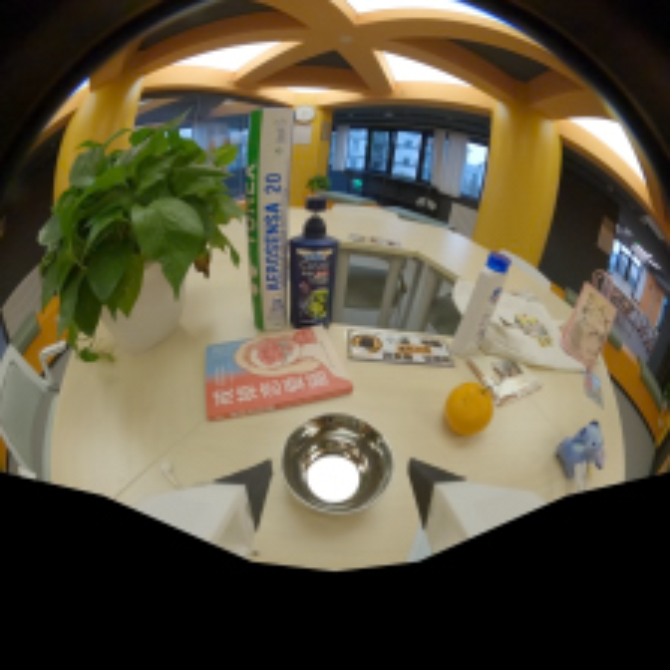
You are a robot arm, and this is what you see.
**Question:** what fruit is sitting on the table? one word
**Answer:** orange

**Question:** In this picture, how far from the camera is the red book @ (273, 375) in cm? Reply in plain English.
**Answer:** Estimated at 37.6cm.

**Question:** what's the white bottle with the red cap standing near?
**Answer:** its cap is blue, not red; it's by a white cloth bag or similar

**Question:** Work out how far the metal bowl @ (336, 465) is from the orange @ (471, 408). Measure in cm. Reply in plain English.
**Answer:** Roughly 18.6cm in a straight line.

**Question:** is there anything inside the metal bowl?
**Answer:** no, it looks empty

